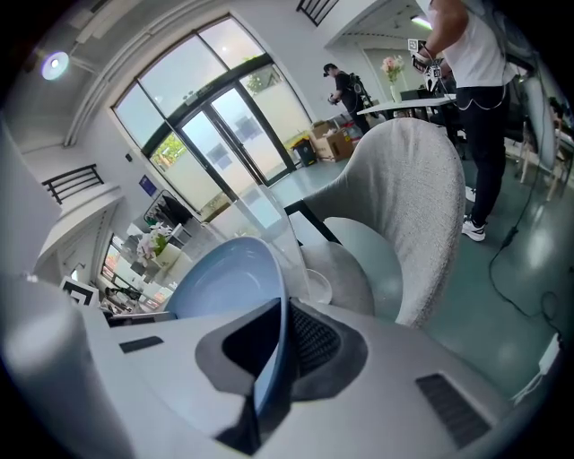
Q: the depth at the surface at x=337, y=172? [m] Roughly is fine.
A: roughly 1.9 m
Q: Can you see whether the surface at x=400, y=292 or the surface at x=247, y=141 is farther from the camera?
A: the surface at x=247, y=141
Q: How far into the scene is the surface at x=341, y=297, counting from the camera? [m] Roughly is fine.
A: roughly 0.3 m
